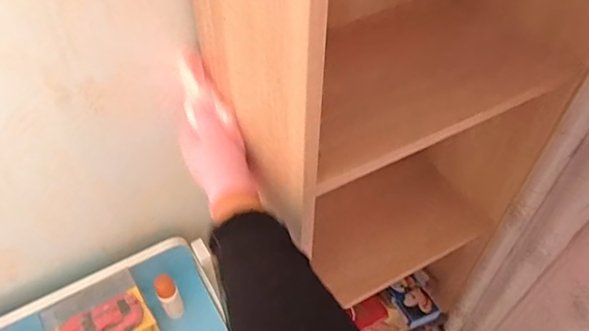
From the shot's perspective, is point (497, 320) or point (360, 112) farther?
point (497, 320)

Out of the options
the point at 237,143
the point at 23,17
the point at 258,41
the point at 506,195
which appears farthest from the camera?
the point at 506,195

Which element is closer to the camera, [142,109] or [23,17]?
[23,17]

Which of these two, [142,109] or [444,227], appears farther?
[444,227]

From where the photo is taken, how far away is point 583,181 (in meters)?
0.600

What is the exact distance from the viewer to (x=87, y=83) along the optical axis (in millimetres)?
511

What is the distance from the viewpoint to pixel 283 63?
1.176ft

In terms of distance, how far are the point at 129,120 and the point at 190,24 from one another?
14.6 centimetres

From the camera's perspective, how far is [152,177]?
0.660 meters

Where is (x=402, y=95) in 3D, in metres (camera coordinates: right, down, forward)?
(0.119, -0.078, 0.524)

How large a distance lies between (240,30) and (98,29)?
170mm

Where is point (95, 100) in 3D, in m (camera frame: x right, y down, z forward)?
(-0.232, -0.076, 0.531)

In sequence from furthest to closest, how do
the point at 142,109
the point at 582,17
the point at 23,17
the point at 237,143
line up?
1. the point at 582,17
2. the point at 142,109
3. the point at 237,143
4. the point at 23,17

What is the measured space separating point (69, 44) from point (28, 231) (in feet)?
0.916

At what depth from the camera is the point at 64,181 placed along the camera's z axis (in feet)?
1.919

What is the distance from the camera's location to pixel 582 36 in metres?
0.659

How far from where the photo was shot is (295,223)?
0.477 meters

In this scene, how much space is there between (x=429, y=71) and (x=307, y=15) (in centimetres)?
28.1

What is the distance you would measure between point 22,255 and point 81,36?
33.8cm

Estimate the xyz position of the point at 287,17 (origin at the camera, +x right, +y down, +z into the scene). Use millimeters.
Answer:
(-5, -103, 322)

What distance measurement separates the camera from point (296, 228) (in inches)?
18.78

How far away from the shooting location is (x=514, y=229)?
763 mm

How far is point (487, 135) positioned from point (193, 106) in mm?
452
